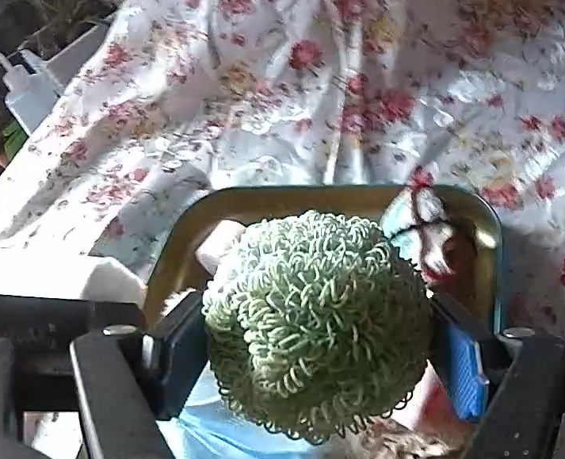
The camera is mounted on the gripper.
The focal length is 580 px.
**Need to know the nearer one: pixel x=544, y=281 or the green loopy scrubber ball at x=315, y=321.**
The green loopy scrubber ball at x=315, y=321.

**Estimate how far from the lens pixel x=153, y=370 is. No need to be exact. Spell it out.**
Ten centimetres.

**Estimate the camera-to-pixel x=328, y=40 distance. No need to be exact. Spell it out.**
Forty centimetres.

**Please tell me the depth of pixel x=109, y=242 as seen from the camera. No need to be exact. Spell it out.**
Forty centimetres.

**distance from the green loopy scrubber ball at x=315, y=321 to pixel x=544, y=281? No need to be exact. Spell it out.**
Twenty-three centimetres.

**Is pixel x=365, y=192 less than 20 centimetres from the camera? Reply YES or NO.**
NO.

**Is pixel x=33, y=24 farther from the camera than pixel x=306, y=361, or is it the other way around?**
Pixel x=33, y=24.

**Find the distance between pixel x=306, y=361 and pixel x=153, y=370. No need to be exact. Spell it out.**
Three centimetres.

